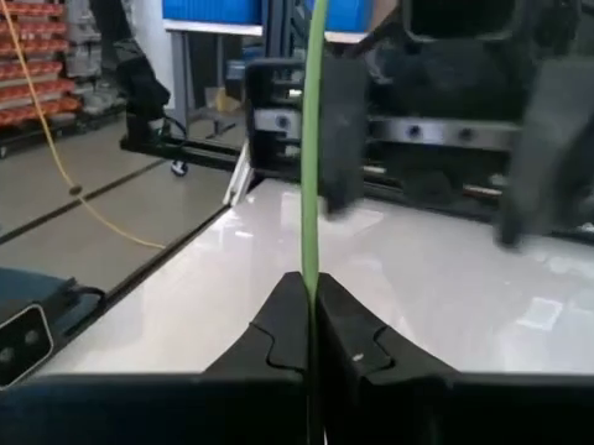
1. What distance is the surface at (89, 214) from the camera at?
214.9 cm.
2. how far is the surface at (5, 281) from the surface at (89, 214) in real life
174.5 cm.
3. How far is the surface at (456, 361) from me, looking through this camera?
31.9 cm.
4. The surface at (63, 168) from the surface at (456, 361), distance?
298.5 cm.
